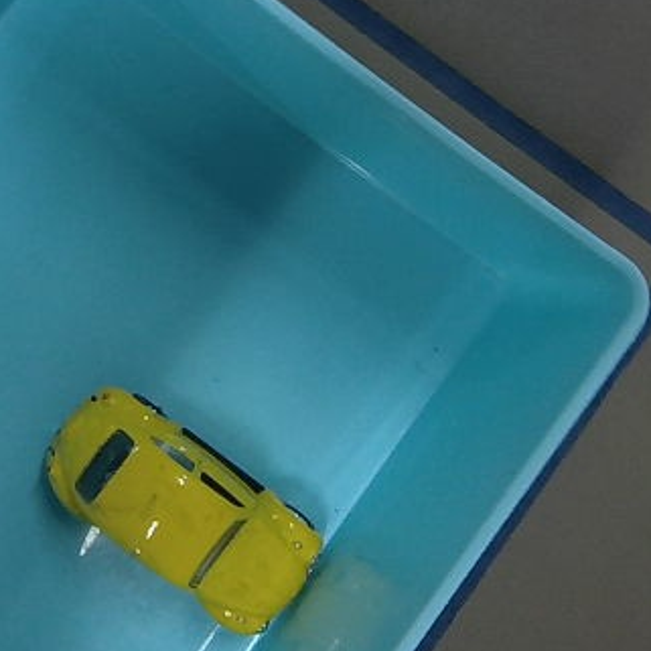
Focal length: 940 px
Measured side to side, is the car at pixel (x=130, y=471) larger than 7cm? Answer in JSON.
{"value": false}
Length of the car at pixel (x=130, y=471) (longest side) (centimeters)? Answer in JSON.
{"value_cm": 10.5}
